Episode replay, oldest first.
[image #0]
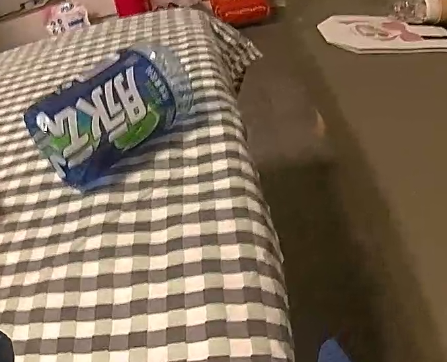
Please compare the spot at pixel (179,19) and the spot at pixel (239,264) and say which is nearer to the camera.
The spot at pixel (239,264).
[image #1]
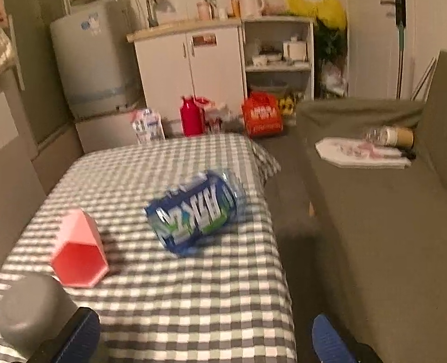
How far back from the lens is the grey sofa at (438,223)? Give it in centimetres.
Approx. 63 centimeters.
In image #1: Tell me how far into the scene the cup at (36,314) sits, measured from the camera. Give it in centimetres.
Approx. 15 centimeters.
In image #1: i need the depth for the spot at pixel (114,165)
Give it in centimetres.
Approx. 56 centimeters.
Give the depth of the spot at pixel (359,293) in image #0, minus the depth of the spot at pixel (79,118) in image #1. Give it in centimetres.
-118 centimeters.
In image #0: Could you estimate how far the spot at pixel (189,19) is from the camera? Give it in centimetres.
Approx. 50 centimeters.
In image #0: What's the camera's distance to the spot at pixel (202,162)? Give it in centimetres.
Approx. 28 centimeters.
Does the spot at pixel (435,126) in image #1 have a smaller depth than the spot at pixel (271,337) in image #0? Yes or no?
No.
